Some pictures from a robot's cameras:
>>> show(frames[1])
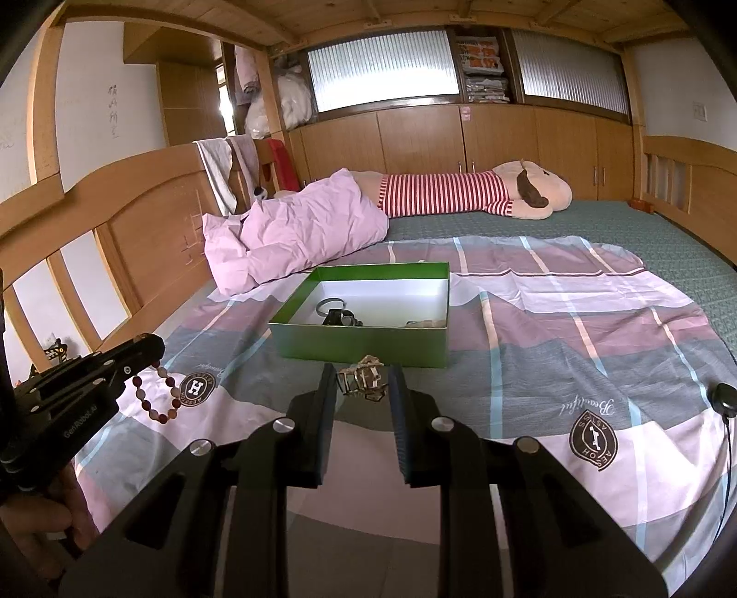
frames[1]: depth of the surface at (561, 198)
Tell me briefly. Depth: 0.866 metres.
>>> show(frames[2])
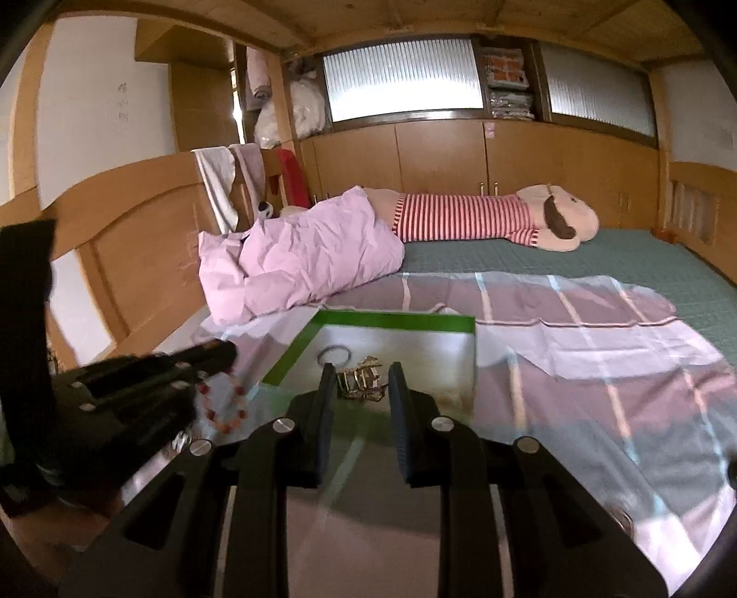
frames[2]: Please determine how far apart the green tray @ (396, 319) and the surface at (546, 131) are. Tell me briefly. Looks like 1.129 metres.
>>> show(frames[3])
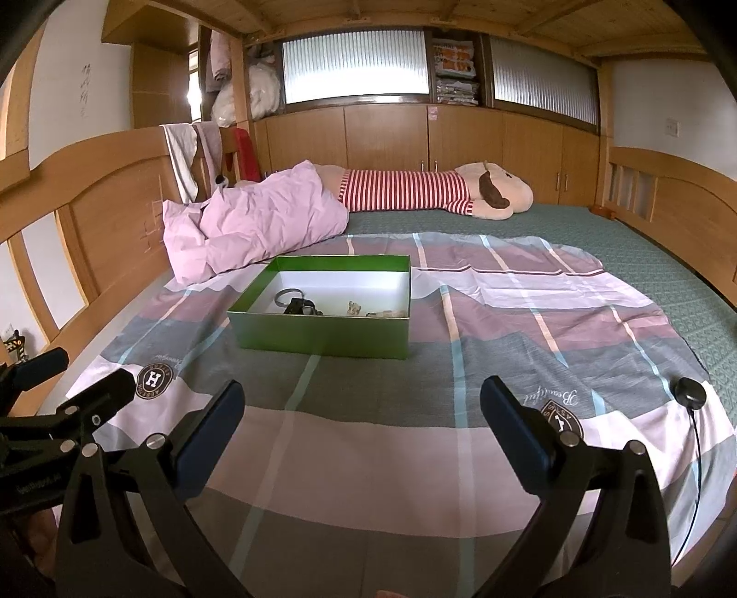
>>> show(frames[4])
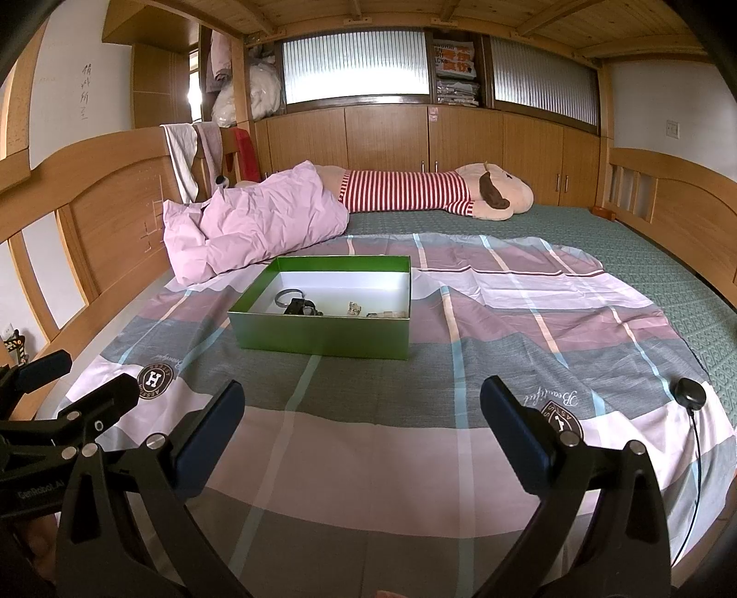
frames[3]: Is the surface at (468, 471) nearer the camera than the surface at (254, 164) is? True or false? true
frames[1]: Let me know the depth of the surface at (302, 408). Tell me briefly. 0.088 metres from the camera.
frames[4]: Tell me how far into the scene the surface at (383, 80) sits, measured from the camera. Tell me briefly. I'd estimate 1.062 metres.
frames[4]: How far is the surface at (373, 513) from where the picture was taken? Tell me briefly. Around 0.213 metres.
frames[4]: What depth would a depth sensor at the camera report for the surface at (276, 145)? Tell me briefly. The depth is 1.180 metres.
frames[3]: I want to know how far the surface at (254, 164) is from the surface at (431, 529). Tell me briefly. approx 1.419 metres
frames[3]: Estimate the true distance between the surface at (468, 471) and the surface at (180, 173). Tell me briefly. Straight line: 0.993 metres.
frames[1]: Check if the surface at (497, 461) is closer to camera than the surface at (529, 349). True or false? true
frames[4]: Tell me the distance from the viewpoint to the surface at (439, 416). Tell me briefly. Roughly 0.306 metres.
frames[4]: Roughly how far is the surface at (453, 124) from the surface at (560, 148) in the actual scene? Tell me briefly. They're about 0.620 metres apart.
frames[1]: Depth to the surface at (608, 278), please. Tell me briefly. I'd estimate 0.469 metres.
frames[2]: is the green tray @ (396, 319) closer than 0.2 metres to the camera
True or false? false
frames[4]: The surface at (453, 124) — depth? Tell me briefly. Roughly 1.091 metres.
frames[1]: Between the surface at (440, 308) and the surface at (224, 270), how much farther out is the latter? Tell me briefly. Looks like 0.176 metres.
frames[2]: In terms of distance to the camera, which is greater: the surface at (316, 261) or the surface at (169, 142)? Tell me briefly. The surface at (169, 142) is more distant.
